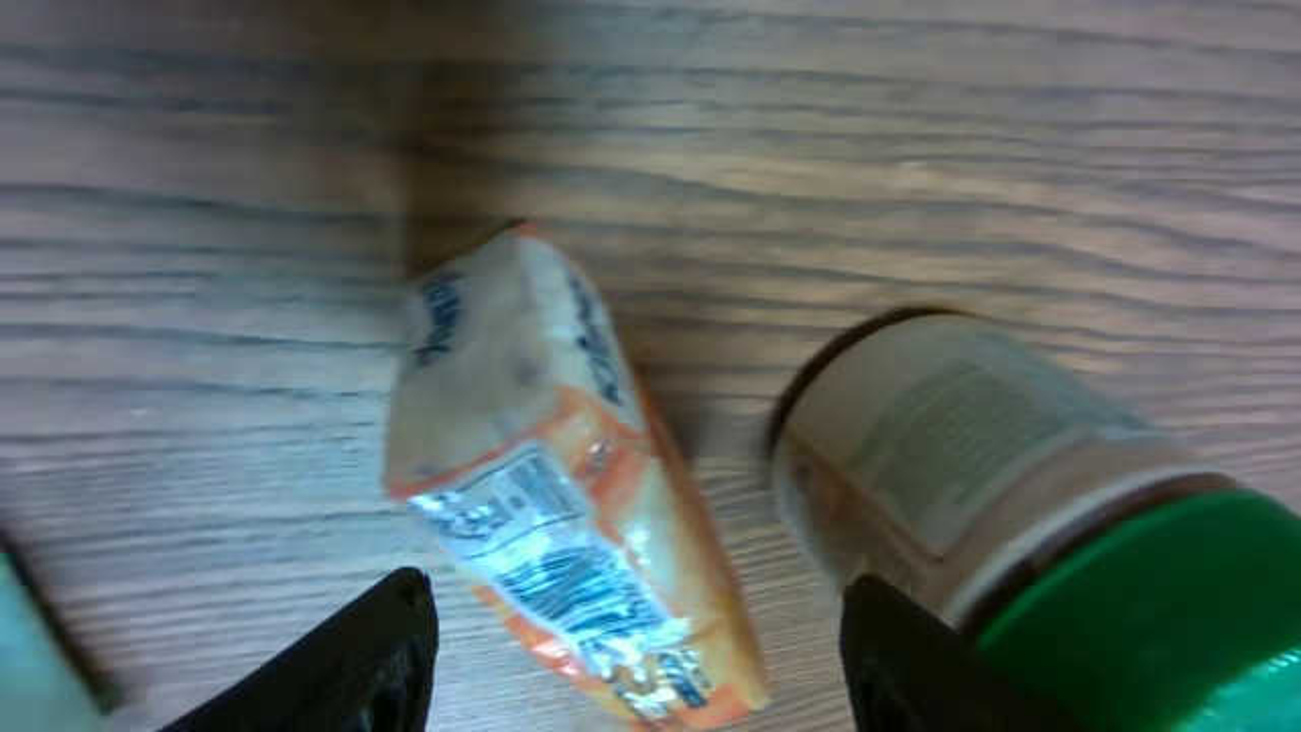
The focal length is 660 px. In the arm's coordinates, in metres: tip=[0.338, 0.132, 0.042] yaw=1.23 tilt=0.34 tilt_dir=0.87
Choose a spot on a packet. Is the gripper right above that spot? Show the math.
Packet: pixel (560, 509)
Where the gripper would land: (644, 605)
Gap right in the picture ≈ -0.011 m
Gap up in the picture ≈ 0.022 m
Picture right, in the arm's axes = (cos(yaw), sin(yaw)) = (cos(1.23), sin(1.23)) = (0.334, 0.942)
Picture up, in the arm's axes = (-sin(yaw), cos(yaw)) = (-0.942, 0.334)
Move = gap right × picture right + gap up × picture up = -0.011 × (0.334, 0.942) + 0.022 × (-0.942, 0.334) = (-0.024, -0.003) m
Goal = tip + move = (0.338, 0.132) + (-0.024, -0.003) = (0.314, 0.129) m
Distance to move = √((-0.024)² + (-0.003)²) = 0.024 m
Lined up (within 0.02 m)? 0.024 ≥ 0.02, so no
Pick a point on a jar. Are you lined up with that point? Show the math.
Jar: pixel (997, 489)
Where the gripper would land: (644, 605)
Gap right in the picture ≈ 0.056 m
Gap up in the picture ≈ 0.010 m
Picture right, in the arm's axes = (cos(yaw), sin(yaw)) = (cos(1.23), sin(1.23)) = (0.334, 0.942)
Picture up, in the arm's axes = (-sin(yaw), cos(yaw)) = (-0.942, 0.334)
Move = gap right × picture right + gap up × picture up = 0.056 × (0.334, 0.942) + 0.010 × (-0.942, 0.334) = (0.009, 0.056) m
Goal = tip + move = (0.338, 0.132) + (0.009, 0.056) = (0.347, 0.188) m
Distance to move = √(0.009² + 0.056²) = 0.057 m
Lined up (within 0.02 m)? 0.057 ≥ 0.02, so no
